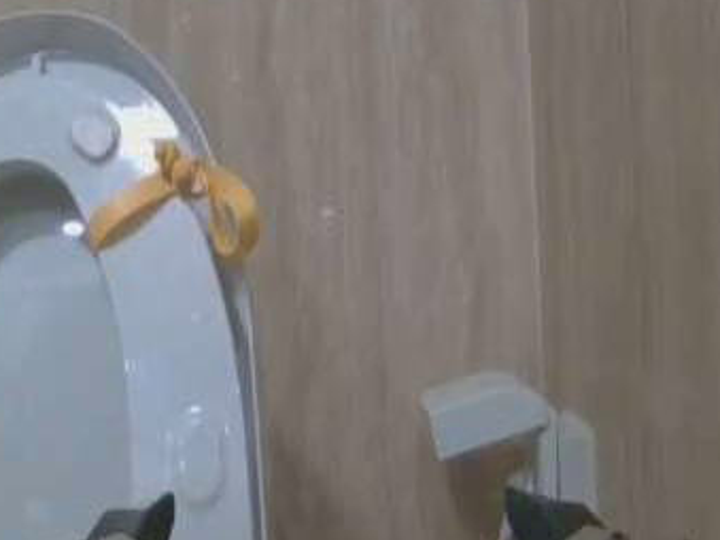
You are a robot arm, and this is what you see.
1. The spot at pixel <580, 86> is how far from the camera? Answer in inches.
30.7
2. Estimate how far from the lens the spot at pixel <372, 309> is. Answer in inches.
30.8
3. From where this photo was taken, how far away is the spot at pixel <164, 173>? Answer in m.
0.496
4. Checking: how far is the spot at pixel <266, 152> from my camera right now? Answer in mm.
795
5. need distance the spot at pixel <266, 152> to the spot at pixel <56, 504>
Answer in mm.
398
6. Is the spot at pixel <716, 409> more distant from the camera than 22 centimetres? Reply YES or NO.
YES.
